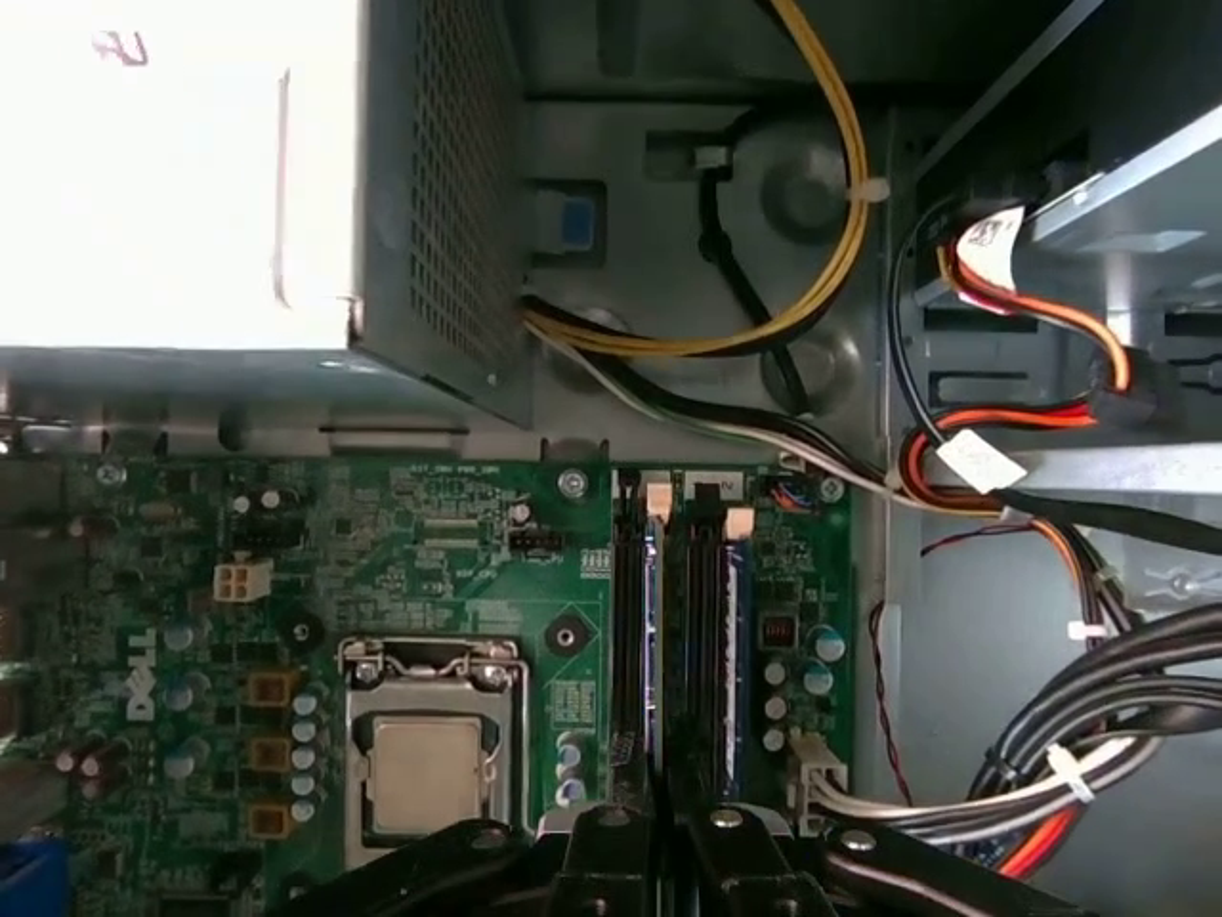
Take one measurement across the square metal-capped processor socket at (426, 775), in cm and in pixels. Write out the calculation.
True span ≈ 3.1 cm
Edges: (369, 775), (482, 775)
Apparent span = 482 − 369 = 113 px
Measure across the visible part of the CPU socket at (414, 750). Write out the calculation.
True span ≈ 4.9 cm
Edges: (346, 753), (521, 747)
Apparent span = √((521 − 346)² + (753 − 747)²) = 175 px
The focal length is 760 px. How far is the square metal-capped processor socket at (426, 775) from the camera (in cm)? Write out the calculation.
Depth = focal length × true span ÷ apparent span = 760 × 3.1 ÷ 113 = 20.8 cm
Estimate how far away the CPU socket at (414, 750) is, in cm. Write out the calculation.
Depth = focal length × true span ÷ apparent span = 760 × 4.9 ÷ 175 = 21.3 cm
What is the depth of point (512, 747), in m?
0.210
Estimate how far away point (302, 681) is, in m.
0.213
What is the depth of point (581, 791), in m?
0.209
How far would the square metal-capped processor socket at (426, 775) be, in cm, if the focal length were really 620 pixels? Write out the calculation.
Depth = focal length × true span ÷ apparent span = 620 × 3.1 ÷ 113 = 17.0 cm
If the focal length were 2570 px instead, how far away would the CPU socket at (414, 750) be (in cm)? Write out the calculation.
Depth = focal length × true span ÷ apparent span = 2570 × 4.9 ÷ 175 = 72.0 cm
